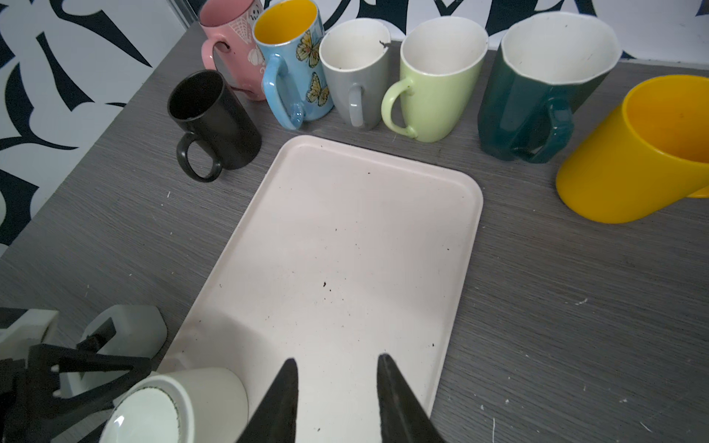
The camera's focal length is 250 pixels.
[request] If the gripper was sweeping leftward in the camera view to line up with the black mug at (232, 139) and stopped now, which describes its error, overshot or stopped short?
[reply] stopped short
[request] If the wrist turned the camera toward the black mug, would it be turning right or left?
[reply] left
